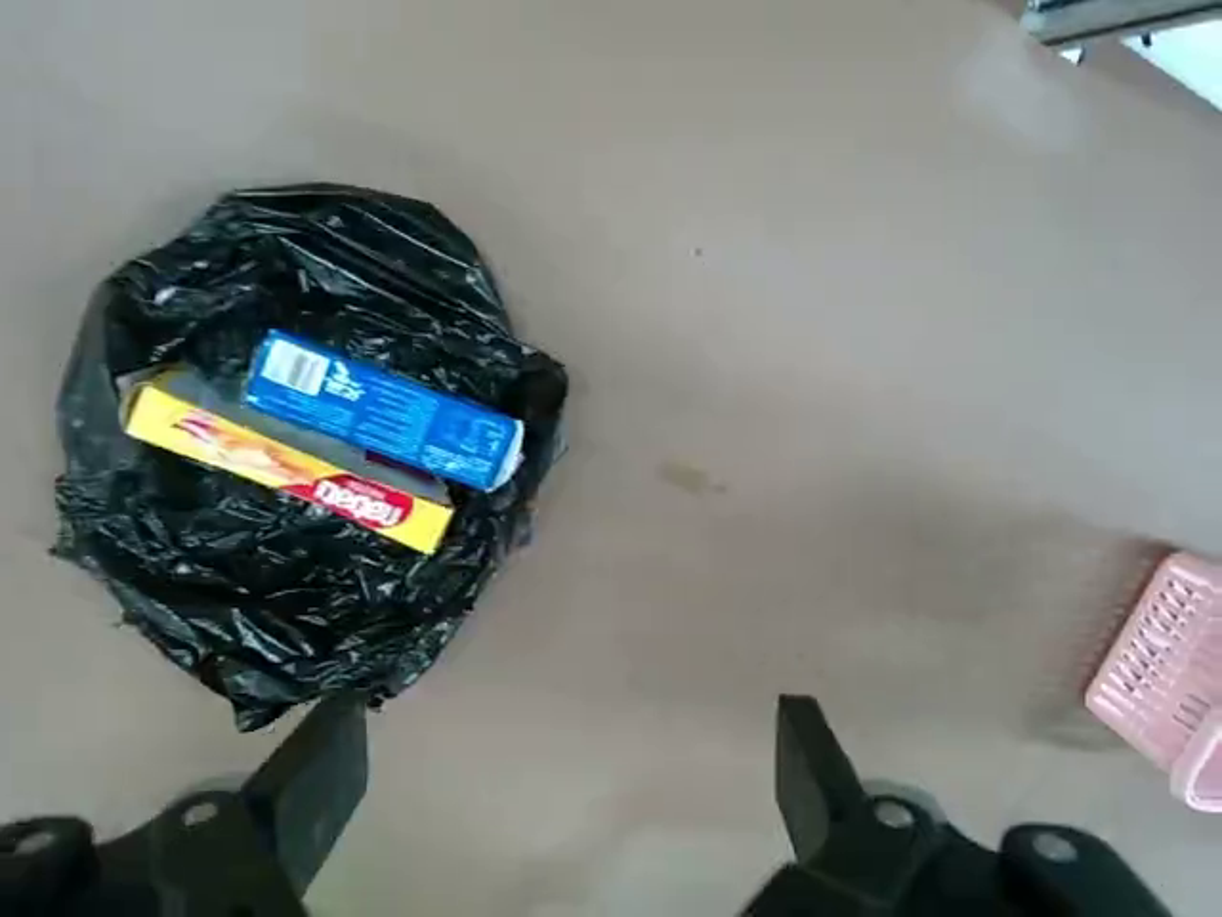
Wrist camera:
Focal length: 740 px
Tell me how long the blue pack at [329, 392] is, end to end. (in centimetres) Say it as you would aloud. Nineteen centimetres.
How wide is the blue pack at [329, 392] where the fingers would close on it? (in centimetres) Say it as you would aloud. Five centimetres.
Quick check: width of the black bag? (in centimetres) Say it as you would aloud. Thirty-two centimetres.
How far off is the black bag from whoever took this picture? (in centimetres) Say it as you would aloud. Fifty-eight centimetres.
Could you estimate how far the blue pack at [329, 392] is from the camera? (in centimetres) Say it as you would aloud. Forty-eight centimetres.
